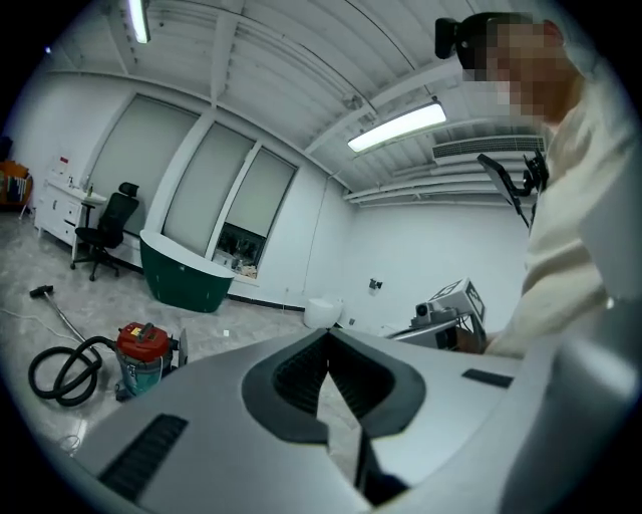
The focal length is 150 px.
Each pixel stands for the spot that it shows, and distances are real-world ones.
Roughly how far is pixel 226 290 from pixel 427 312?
2.038m

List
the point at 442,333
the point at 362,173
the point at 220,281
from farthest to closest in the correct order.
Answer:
the point at 362,173 > the point at 220,281 > the point at 442,333

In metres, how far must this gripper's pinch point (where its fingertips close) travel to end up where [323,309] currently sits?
2.324

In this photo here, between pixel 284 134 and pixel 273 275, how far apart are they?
2.396 m

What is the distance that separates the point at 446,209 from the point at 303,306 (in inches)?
117.04

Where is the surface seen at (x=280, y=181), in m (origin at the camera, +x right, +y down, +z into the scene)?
(-0.771, -1.325, 2.460)

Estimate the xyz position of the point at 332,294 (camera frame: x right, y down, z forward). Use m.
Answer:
(0.163, 0.748, 2.893)

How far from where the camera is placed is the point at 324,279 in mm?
3077

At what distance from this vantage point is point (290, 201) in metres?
2.462

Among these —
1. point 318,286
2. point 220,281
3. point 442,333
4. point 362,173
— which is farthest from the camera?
point 318,286

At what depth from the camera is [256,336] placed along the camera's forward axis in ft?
5.025

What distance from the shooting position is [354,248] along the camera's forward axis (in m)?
2.943

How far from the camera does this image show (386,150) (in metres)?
1.811

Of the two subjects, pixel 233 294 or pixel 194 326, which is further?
pixel 233 294

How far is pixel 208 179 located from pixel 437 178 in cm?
319.3

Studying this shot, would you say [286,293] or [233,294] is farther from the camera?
[286,293]

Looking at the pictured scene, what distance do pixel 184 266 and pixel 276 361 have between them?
1815mm

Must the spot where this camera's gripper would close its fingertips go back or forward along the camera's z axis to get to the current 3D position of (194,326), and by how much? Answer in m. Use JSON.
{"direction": "forward", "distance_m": 1.050}

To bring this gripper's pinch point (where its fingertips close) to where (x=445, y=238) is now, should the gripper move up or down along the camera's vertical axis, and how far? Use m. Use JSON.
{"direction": "up", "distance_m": 0.293}

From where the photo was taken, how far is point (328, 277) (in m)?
3.121

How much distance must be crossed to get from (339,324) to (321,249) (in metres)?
1.440

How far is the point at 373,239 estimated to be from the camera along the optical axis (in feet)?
8.709

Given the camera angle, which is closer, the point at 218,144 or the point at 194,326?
the point at 194,326

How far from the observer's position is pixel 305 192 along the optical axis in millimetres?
2578

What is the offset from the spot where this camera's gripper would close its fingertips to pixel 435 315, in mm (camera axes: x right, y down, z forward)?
(154, 33, 73)

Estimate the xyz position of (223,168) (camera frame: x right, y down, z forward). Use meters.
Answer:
(-1.554, -1.359, 1.888)

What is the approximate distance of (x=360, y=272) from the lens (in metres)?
2.640
